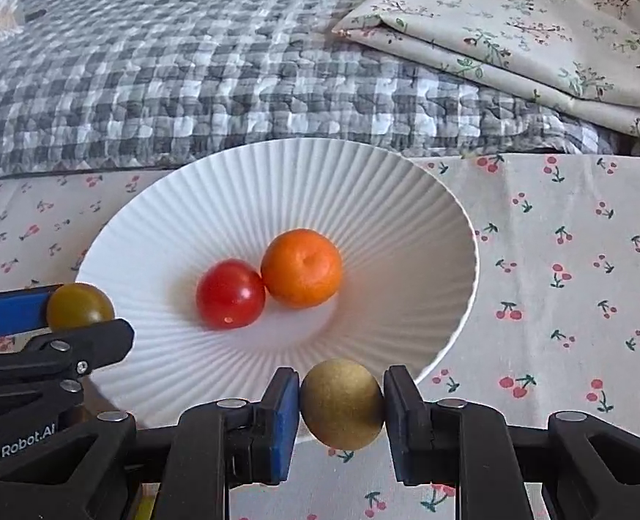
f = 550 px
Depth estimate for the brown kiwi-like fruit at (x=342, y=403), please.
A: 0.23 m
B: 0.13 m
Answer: B: 0.13 m
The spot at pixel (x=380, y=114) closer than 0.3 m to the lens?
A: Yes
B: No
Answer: B: No
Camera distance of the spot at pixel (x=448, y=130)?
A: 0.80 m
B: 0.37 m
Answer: B: 0.37 m
